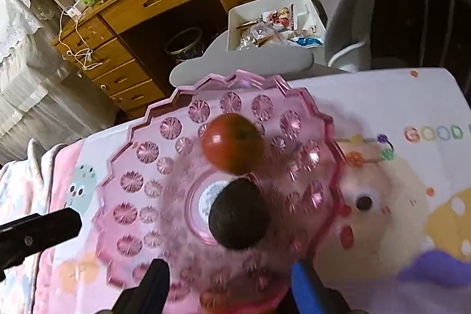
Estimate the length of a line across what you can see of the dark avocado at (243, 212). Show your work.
Actual span ≈ 6.2 cm
Endpoints: (216, 240), (262, 194)
Span in pixels = √((262 - 216)² + (240 - 194)²) = 65 px
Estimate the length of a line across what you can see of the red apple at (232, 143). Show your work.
Actual span ≈ 6.5 cm
Endpoints: (206, 126), (261, 163)
Span in pixels = √((261 - 206)² + (163 - 126)²) = 66 px
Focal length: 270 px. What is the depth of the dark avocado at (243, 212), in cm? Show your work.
Distance = focal length · actual span / span in pixels = 270 · 6.2 / 65 = 25.8 cm
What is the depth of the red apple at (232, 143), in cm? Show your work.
Distance = focal length · actual span / span in pixels = 270 · 6.5 / 66 = 26.6 cm
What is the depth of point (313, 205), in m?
0.22
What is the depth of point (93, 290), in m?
0.34
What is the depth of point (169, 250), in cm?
29.5
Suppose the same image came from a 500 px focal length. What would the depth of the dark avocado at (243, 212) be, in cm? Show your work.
Distance = focal length · actual span / span in pixels = 500 · 6.2 / 65 = 47.7 cm
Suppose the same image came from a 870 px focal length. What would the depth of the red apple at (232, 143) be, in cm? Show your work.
Distance = focal length · actual span / span in pixels = 870 · 6.5 / 66 = 85.7 cm
